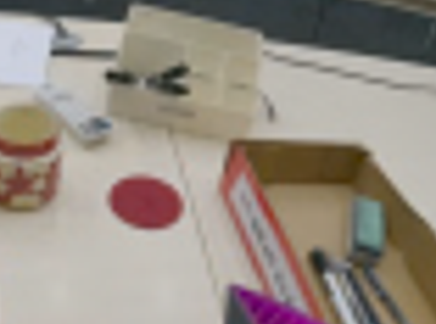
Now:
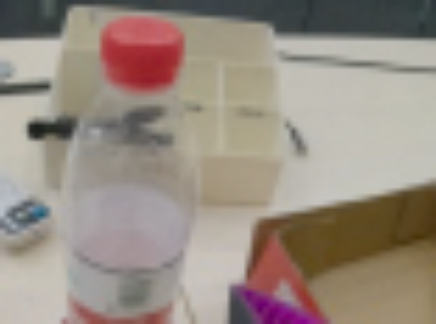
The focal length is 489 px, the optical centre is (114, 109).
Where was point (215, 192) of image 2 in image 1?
[211, 131]
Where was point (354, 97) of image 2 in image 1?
[322, 92]
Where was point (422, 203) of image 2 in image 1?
[342, 156]
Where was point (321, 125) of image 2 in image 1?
[291, 106]
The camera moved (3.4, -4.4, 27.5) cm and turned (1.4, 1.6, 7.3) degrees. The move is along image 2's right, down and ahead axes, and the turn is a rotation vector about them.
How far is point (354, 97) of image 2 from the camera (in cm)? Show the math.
Match in image 1: (322, 92)
Lens distortion: too large to triangulate
Depth ≈ 64.4 cm
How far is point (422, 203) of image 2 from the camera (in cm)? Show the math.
Match in image 1: (342, 156)
Lens distortion: too large to triangulate
Depth ≈ 37.2 cm
